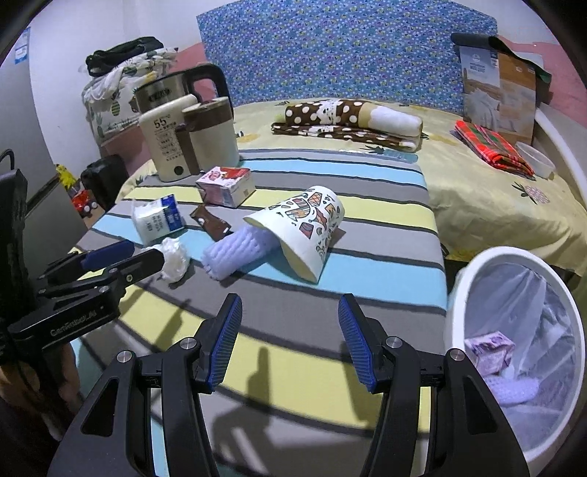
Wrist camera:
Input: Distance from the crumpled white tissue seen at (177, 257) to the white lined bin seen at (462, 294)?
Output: 0.26 m
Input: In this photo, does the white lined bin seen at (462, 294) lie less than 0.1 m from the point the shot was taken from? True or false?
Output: False
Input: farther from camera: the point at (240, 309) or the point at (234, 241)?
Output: The point at (234, 241)
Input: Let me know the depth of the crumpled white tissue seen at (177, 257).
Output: 0.20 m
